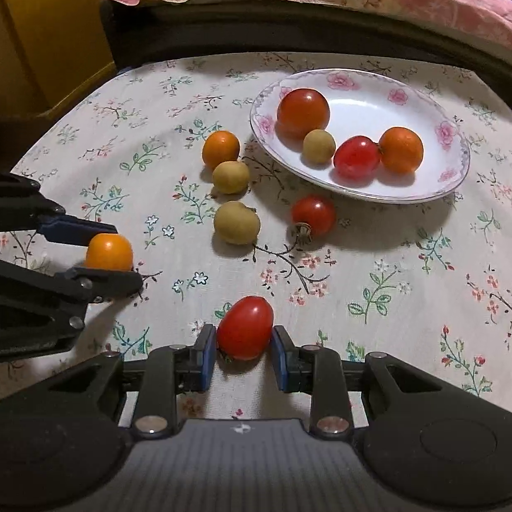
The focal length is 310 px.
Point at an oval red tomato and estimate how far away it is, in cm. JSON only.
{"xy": [245, 333], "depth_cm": 13.8}
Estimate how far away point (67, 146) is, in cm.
28.5
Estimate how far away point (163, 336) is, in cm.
17.6
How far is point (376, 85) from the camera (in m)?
0.25
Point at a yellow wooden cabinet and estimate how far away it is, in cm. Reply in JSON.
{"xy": [27, 40], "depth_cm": 44.2}
